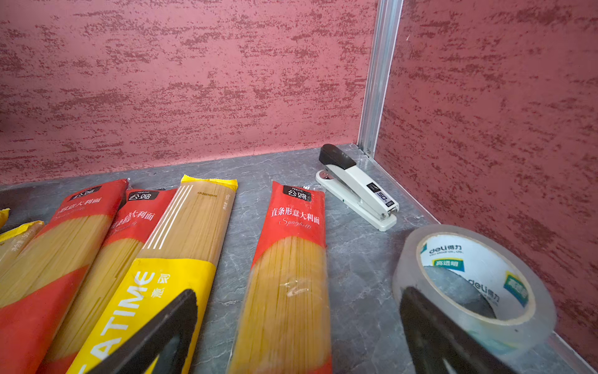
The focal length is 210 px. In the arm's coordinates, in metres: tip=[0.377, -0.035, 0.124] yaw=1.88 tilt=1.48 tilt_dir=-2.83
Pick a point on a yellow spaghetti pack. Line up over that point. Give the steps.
Yellow spaghetti pack: pixel (175, 262)
Going straight down, the gripper lands: below the image
Error right in the image ≈ -0.124 m
Error up in the image ≈ 0.090 m
Image right, in the arm's axes = (cos(yaw), sin(yaw)) = (cos(1.88), sin(1.88)) = (-0.304, 0.953)
Image up, in the arm's axes = (-sin(yaw), cos(yaw)) = (-0.953, -0.304)
Move = error right * image right + error up * image up = -0.124 * (-0.304, 0.953) + 0.090 * (-0.953, -0.304) = (-0.048, -0.146) m
Target = tip + move = (0.377, -0.035) + (-0.048, -0.146) = (0.329, -0.181) m
Distance to move = sqrt((-0.048)^2 + (-0.146)^2) = 0.154 m
Lined up to begin with (within 0.02 m)? 0.154 >= 0.02, so no
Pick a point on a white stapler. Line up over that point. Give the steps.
White stapler: pixel (353, 187)
Going straight down, the gripper lands: below the image
Error right in the image ≈ 0.085 m
Error up in the image ≈ 0.197 m
Image right, in the arm's axes = (cos(yaw), sin(yaw)) = (cos(1.88), sin(1.88)) = (-0.304, 0.953)
Image up, in the arm's axes = (-sin(yaw), cos(yaw)) = (-0.953, -0.304)
Move = error right * image right + error up * image up = 0.085 * (-0.304, 0.953) + 0.197 * (-0.953, -0.304) = (-0.214, 0.021) m
Target = tip + move = (0.377, -0.035) + (-0.214, 0.021) = (0.163, -0.014) m
Distance to move = sqrt((-0.214)^2 + 0.021^2) = 0.215 m
Lined up to begin with (within 0.02 m)? 0.215 >= 0.02, so no
